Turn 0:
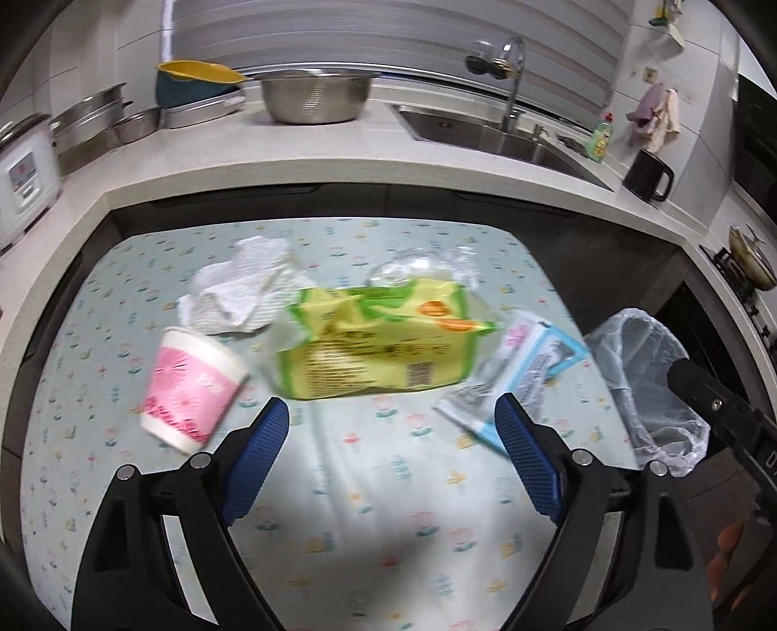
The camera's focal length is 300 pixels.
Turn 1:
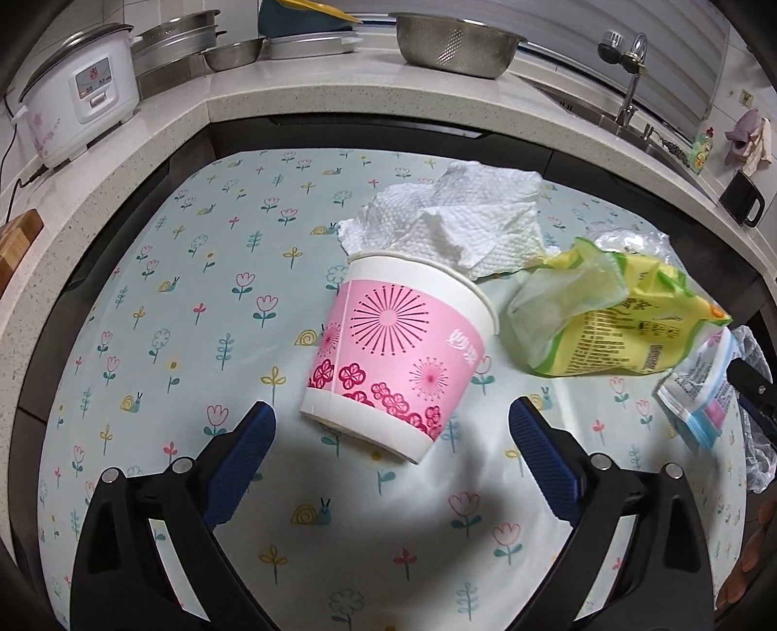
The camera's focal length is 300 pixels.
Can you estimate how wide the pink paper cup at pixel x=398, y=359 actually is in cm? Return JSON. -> {"answer_cm": 7.3}
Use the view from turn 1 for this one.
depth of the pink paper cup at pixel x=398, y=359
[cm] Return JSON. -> {"answer_cm": 11.7}
